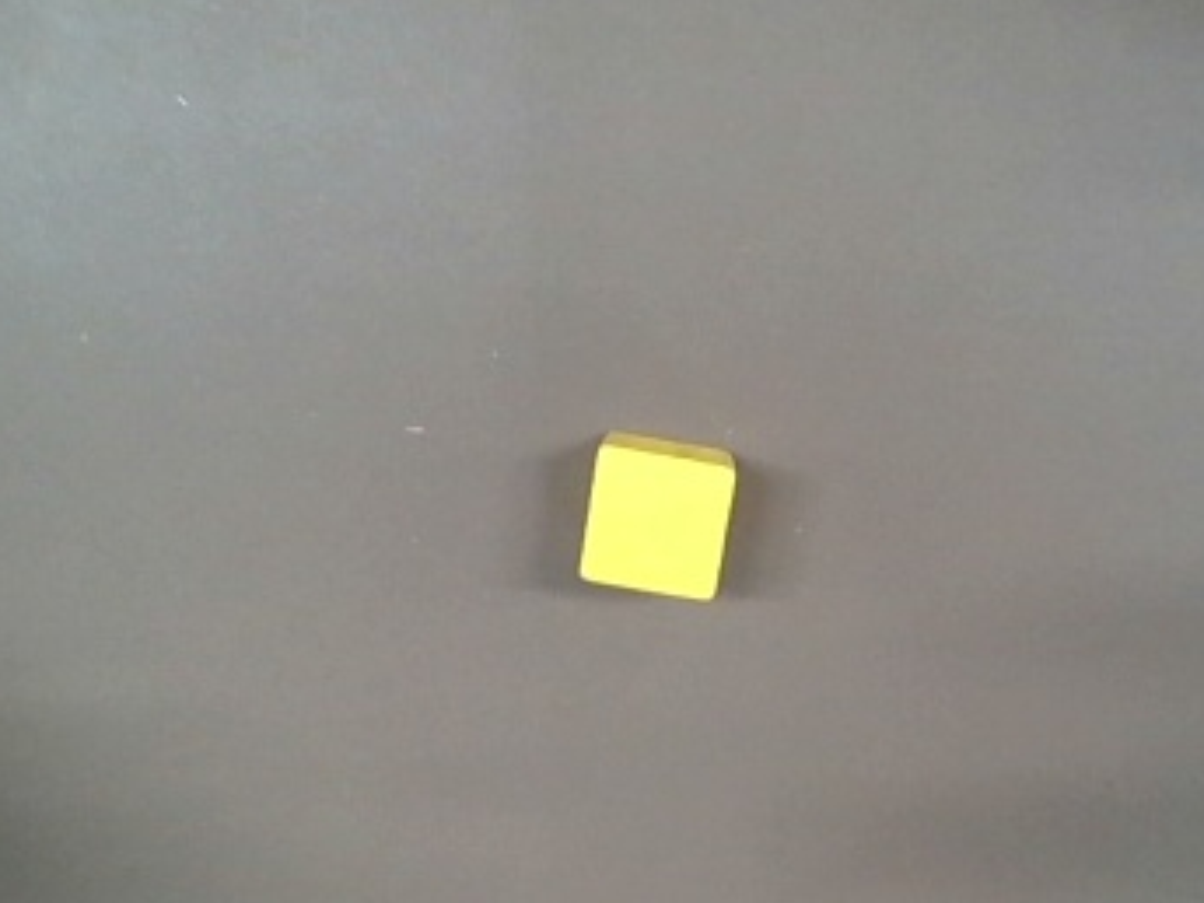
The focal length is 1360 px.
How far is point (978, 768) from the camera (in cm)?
55.8
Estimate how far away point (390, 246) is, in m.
0.506
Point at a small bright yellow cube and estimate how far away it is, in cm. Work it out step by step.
Pixel: (659, 516)
Opposite edges: (646, 589), (670, 444)
Size in pixels = sqrt((670 - 646)^2 + (589 - 444)^2) = 147 px
True size: about 5.2 cm
Depth = focal length * true size / size in pixels = 1360 * 5.2 / 147 = 48.1 cm
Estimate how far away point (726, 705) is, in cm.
55.4
